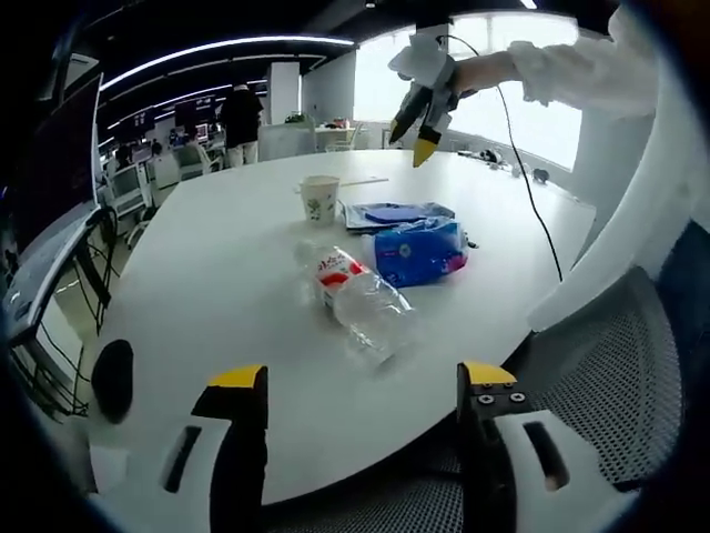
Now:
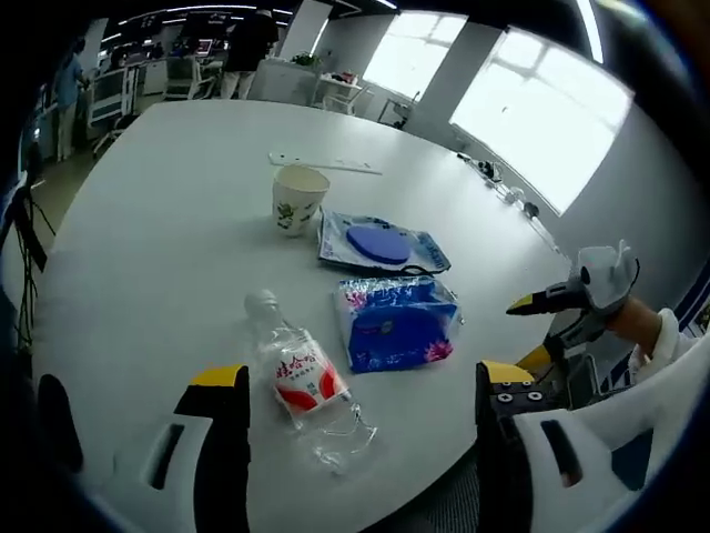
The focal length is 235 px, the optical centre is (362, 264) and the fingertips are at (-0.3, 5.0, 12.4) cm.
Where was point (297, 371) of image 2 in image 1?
[333, 263]
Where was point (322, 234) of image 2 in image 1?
[346, 217]
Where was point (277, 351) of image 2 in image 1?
[318, 257]
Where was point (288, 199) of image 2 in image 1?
[313, 194]
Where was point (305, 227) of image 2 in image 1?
[332, 215]
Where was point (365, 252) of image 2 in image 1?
[382, 220]
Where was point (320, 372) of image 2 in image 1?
[349, 262]
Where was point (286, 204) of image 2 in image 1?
[313, 199]
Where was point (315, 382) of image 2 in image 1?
[346, 266]
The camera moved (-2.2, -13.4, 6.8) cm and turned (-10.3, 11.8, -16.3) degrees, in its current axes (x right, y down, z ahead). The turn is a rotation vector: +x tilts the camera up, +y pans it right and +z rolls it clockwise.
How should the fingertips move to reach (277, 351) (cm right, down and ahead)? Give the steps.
Match in image 1: (318, 257)
Lens distortion: small
Corrected for the turn = (318, 257) rotated by (10.3, -11.8, 16.3) degrees = (274, 192)
Disparity in y = 192 − 351 = -159 px
Pixels from centre = 192 − 264 = -72 px
Depth = (focal length × move down − pixels from centre × move ahead) / disparity = (235 × (-13.4) − (-72) × 6.8) / (-159) = (-3149 − (-489.6)) / (-159) = -2659.4 / (-159) = 16.7 cm
Right of the camera ≈ -6.6 cm
Down from the camera ≈ 6.8 cm
Offset = (right, down, depth) − fingertips = (-6.6, 6.8, 16.7) − (-0.3, 5.0, 12.4) = (-6.3, 1.8, 4.3) cm
Between the fingers? no
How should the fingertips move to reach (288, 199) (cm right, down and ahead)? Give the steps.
Match in image 1: (313, 194)
Lens distortion: small
Corrected for the turn = (313, 194) rotated by (10.3, -11.8, 16.3) degrees = (286, 119)
Disparity in y = 119 − 199 = -80 px
Pixels from centre = 119 − 264 = -145 px
Depth = (focal length × move down − pixels from centre × move ahead) / disparity = (235 × (-13.4) − (-145) × 6.8) / (-80) = (-3149 − (-986)) / (-80) = -2163 / (-80) = 27.0 cm
Right of the camera ≈ -9.0 cm
Down from the camera ≈ -8.0 cm
Offset = (right, down, depth) − fingertips = (-9.0, -8.0, 27.0) − (-0.3, 5.0, 12.4) = (-8.7, -13.0, 14.6) cm
Between the fingers? no
